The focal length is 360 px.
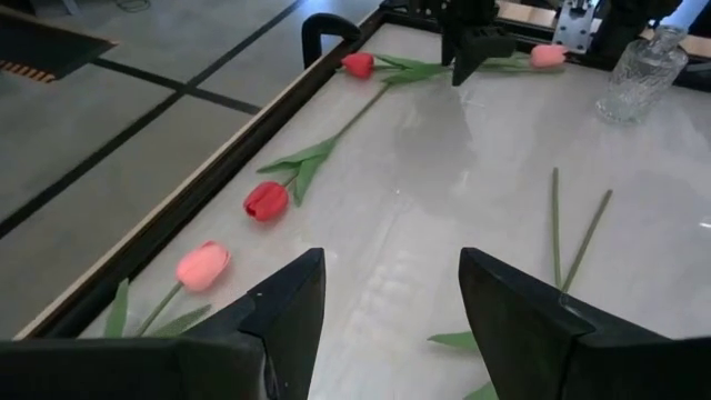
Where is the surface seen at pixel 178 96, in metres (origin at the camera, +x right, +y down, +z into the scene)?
(-0.962, -0.571, 1.902)

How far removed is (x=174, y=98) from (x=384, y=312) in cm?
198.1

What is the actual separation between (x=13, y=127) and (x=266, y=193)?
2.16 meters

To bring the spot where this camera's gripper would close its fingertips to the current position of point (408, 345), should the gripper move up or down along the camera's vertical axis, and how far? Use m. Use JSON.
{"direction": "down", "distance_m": 0.093}

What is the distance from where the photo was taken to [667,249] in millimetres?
341

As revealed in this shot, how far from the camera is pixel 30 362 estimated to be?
0.116 ft

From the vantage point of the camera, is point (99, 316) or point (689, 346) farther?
point (99, 316)

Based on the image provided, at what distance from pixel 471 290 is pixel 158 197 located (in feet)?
5.27

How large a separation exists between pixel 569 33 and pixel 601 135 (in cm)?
22.6

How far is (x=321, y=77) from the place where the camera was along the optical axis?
51.3 cm

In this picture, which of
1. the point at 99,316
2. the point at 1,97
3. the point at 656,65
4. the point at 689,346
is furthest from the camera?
the point at 1,97

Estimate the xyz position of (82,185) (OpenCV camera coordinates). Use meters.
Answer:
(-1.174, -0.078, 1.511)

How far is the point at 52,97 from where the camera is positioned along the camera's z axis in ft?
6.27

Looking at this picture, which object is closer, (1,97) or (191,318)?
(191,318)

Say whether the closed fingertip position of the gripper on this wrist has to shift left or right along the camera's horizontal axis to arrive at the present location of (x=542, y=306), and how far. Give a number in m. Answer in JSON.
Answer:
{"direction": "right", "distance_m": 0.025}

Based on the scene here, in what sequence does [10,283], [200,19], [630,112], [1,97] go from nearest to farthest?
[630,112], [10,283], [1,97], [200,19]

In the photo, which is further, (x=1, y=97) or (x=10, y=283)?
(x=1, y=97)

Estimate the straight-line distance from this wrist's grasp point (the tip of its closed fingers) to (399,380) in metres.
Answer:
0.20

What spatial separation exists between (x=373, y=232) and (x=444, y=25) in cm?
27.5

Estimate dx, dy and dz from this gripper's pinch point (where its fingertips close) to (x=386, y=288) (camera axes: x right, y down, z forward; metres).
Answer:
(0.013, 0.055, 0.206)

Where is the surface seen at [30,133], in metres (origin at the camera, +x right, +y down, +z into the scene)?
(-1.590, -0.336, 1.722)

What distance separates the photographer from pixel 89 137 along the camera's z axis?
170.1cm

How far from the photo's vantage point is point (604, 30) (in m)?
0.52

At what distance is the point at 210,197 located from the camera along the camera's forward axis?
0.38 m

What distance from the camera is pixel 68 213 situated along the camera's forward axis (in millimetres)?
1414

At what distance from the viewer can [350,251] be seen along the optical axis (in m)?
0.34

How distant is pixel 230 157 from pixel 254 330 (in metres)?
0.37
